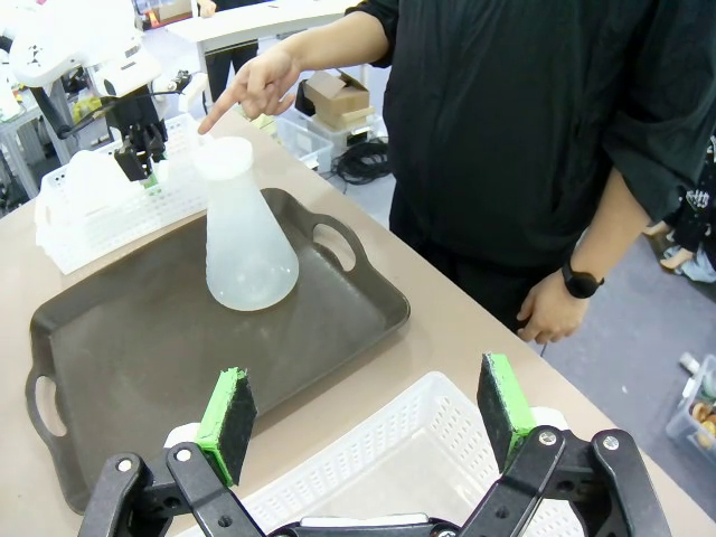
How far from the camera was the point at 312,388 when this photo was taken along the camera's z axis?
1.220ft

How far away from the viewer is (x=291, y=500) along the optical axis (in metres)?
0.27

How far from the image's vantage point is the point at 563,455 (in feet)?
0.29

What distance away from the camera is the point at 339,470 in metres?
0.29

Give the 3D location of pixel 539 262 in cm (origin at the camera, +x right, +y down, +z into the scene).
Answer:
(24.3, -2.1, 50.9)

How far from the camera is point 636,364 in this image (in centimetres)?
126.3

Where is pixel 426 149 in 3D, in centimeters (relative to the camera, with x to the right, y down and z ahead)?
(8.5, -16.2, 48.9)

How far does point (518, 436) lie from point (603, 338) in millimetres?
1542

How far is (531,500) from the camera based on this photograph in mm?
71

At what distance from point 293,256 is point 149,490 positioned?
1.207 ft

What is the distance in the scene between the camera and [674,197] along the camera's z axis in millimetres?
332

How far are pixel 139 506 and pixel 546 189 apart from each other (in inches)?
17.97

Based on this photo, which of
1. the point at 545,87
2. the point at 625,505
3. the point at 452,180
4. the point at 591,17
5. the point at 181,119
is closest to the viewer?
the point at 625,505

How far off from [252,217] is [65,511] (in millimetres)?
351

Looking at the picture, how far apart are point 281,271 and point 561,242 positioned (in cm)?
34.7

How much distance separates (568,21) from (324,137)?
1.93 meters

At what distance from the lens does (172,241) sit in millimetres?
478

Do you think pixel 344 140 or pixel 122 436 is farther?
pixel 344 140

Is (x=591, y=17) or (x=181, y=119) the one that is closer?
(x=591, y=17)

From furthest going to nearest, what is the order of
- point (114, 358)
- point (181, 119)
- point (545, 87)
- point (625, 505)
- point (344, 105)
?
point (344, 105) → point (181, 119) → point (114, 358) → point (545, 87) → point (625, 505)

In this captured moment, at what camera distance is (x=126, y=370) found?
14.72 inches

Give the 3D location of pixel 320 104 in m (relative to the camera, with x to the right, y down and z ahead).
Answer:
(-0.210, -0.939, 2.052)

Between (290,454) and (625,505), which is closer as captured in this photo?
(625,505)
